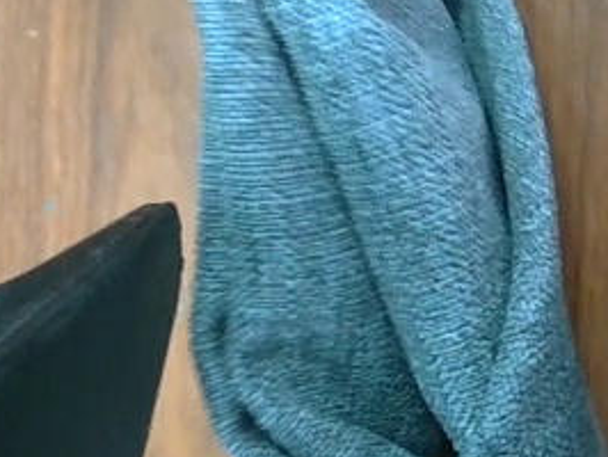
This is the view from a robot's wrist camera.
depth reading for the point at [597, 330]	18 centimetres
depth reading for the point at [152, 405]	14 centimetres
depth reading for the point at [421, 380]	12 centimetres
